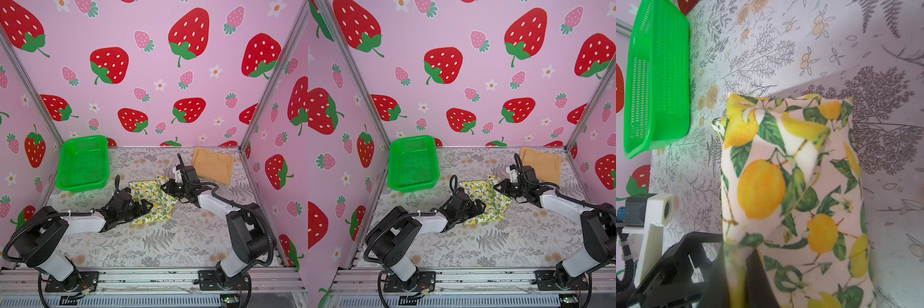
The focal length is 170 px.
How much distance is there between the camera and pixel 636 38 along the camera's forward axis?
0.460m

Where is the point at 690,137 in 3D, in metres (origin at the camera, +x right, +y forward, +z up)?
(-0.189, 0.381, 0.038)

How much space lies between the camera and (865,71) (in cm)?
17.8

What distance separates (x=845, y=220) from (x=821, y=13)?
20.4 cm

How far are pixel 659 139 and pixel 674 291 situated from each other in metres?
0.290

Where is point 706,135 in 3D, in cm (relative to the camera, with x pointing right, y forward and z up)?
(-13.1, 33.8, 3.7)

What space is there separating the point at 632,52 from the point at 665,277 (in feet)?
2.004

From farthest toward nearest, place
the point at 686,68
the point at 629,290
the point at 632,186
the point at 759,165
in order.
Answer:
1. the point at 632,186
2. the point at 686,68
3. the point at 629,290
4. the point at 759,165

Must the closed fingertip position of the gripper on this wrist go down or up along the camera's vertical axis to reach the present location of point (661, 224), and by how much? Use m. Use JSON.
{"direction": "down", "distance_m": 0.024}

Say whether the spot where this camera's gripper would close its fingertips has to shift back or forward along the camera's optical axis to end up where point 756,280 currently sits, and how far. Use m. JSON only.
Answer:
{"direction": "back", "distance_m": 0.028}

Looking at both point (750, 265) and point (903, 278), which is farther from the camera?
point (903, 278)

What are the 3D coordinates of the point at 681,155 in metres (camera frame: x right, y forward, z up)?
(-0.228, 0.407, -0.004)

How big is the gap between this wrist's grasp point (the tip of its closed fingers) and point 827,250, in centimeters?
8.1

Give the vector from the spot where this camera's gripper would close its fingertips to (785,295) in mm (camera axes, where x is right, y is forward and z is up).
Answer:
(27, 38, -48)

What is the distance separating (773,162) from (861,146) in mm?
118

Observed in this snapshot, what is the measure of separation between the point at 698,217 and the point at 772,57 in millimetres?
308

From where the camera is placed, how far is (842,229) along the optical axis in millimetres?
151

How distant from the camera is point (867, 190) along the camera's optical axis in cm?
17.2

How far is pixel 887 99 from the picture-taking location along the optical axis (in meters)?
0.167

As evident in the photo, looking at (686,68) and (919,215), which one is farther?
(686,68)

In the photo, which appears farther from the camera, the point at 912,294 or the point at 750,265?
the point at 912,294

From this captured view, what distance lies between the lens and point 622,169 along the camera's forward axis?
21.31 inches

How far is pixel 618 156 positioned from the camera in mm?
530

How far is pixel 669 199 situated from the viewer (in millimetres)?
186

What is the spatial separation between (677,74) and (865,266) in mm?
432

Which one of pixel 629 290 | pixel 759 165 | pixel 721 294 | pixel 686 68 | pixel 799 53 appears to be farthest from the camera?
pixel 686 68

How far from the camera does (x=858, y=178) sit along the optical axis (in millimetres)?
163
